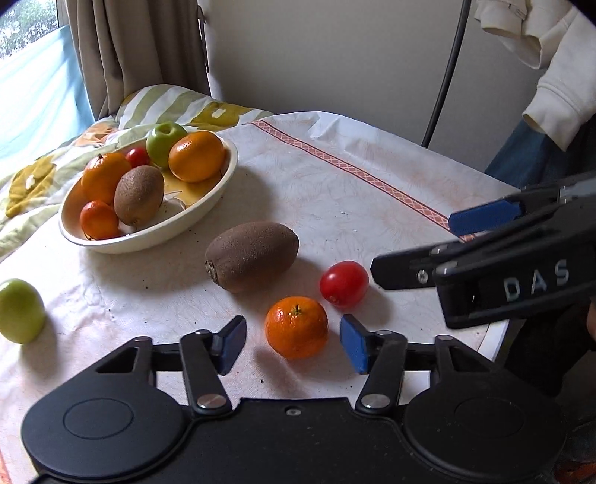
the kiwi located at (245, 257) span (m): 0.064
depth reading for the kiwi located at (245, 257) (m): 0.173
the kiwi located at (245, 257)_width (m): 0.044
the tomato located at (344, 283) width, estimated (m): 0.030
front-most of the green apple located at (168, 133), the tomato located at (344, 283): tomato
